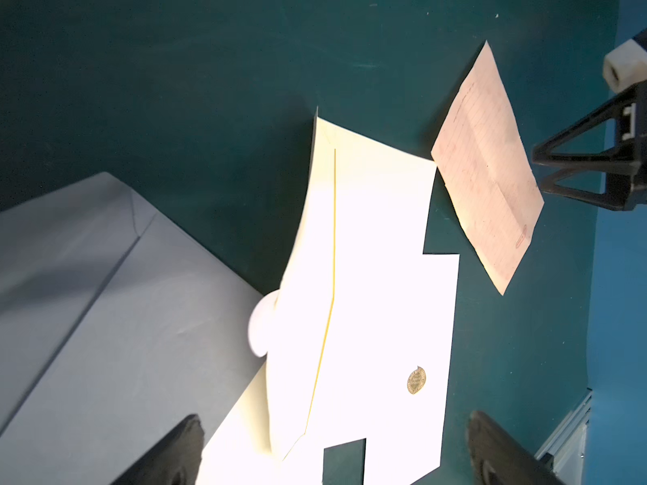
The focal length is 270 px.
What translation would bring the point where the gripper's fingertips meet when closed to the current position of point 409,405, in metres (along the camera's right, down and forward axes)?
(0.078, 0.088, 0.152)

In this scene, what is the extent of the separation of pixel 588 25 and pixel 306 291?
0.51 meters

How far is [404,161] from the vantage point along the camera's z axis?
220mm

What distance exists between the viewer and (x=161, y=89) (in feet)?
0.46

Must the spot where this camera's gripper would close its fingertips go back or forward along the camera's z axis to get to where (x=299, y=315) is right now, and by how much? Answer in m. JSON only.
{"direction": "forward", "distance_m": 0.090}

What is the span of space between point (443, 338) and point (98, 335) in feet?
0.88

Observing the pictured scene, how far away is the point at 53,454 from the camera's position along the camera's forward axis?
0.403 feet

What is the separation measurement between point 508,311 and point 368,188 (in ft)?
0.86

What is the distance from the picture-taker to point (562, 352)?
435mm

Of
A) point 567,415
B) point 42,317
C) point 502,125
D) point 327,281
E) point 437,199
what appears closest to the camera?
point 42,317

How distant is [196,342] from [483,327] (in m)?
0.30

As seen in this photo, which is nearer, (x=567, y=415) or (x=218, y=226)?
(x=218, y=226)

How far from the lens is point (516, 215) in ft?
1.03

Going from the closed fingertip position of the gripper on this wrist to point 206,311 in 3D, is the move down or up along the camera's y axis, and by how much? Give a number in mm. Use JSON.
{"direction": "up", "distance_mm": 20}

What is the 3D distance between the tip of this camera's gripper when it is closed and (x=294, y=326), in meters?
0.09

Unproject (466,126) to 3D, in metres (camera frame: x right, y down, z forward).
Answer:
(0.135, -0.101, 0.255)

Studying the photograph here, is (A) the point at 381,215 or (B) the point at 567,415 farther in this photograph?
(B) the point at 567,415

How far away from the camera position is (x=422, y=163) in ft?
0.76

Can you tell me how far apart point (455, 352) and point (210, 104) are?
296 millimetres

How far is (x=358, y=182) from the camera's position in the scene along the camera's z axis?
0.20 meters

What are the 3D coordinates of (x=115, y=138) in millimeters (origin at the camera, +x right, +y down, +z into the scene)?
(-94, -44, 132)

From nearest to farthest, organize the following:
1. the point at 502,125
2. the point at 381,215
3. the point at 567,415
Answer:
the point at 381,215, the point at 502,125, the point at 567,415

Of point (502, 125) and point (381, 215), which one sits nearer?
point (381, 215)

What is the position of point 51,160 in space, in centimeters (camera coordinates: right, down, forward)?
(-11.4, -3.2, 12.1)

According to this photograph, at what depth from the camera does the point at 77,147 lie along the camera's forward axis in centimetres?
12.5

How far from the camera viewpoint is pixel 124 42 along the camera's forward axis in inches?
5.21

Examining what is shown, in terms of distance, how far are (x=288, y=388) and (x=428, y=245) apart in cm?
16.2
